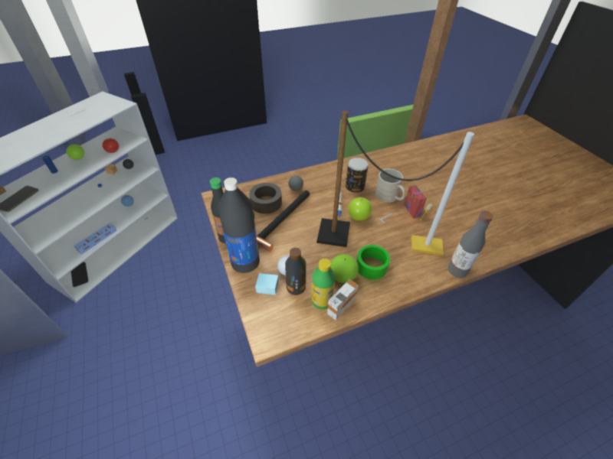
how far away is the ball located at [296, 183] from the camera in this shot
[inches] Round it.

50 in.

Say how much deeper pixel [175, 409] sits than the bottle located at [322, 284]. [inches] Round it.

23 in.

Given 100 in, is the hammer located at [279, 221] nearer the camera than that? Return a boolean.

True

Is pixel [491, 229] more remote from the camera than pixel [417, 398]? Return a boolean.

False

